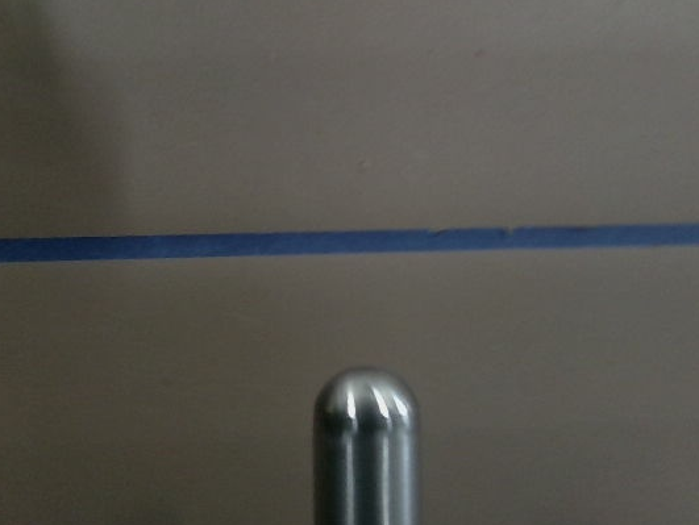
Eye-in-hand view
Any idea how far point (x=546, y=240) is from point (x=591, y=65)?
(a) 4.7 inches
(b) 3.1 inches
b
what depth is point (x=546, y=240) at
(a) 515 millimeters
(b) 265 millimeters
b
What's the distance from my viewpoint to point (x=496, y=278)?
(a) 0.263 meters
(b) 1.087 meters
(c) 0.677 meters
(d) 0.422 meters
a
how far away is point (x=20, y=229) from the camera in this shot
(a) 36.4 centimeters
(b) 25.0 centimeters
b
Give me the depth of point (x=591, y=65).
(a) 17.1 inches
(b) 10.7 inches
b
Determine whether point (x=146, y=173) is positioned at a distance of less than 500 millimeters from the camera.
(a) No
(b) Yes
b
